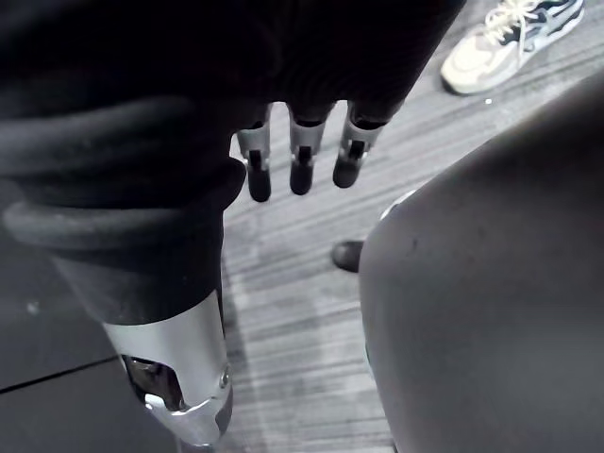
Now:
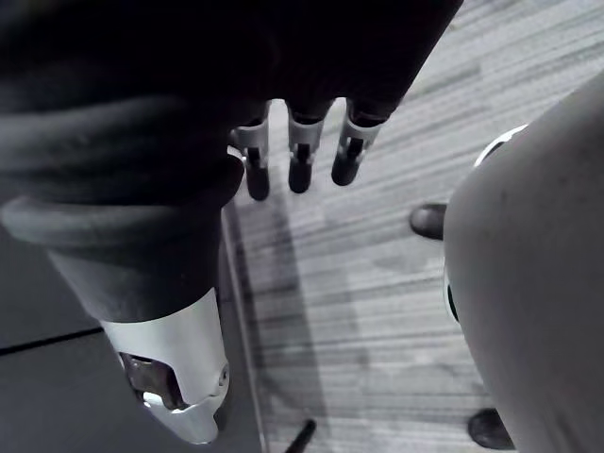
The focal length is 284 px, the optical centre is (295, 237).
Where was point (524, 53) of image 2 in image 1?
[414, 114]
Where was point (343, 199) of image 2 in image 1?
[274, 237]
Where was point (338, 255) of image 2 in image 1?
[271, 290]
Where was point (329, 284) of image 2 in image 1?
[264, 318]
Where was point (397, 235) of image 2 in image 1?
[322, 269]
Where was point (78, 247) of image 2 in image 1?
on the gripper
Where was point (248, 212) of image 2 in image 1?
hidden
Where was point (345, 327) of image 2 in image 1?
[280, 360]
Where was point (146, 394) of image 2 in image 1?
on the gripper
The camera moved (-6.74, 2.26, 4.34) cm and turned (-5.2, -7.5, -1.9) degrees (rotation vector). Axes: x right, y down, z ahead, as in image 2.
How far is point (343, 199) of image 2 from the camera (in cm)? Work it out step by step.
Same point in image 1: (274, 237)
Lens distortion: small
Without the rotation = (274, 237) rotated by (5.2, 7.5, 1.9) degrees = (312, 211)
Disparity in x = 312 - 343 = -31 px
Pixels from centre = 312 - 295 = 17 px
Depth = (focal length * move right - pixels from centre * move ahead) / disparity = (284 * (-6.74) - 17 * 4.34) / (-31) = (-1914.16 - 73.78) / (-31) = -1987.94 / (-31) = 64.1 cm
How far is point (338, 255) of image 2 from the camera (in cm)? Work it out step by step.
Same point in image 1: (271, 290)
Lens distortion: small
Without the rotation = (271, 290) rotated by (5.2, 7.5, 1.9) degrees = (307, 263)
Disparity in x = 307 - 338 = -31 px
Pixels from centre = 307 - 295 = 12 px
Depth = (focal length * move right - pixels from centre * move ahead) / disparity = (284 * (-6.74) - 12 * 4.34) / (-31) = (-1914.16 - 52.08) / (-31) = -1966.24 / (-31) = 63.4 cm
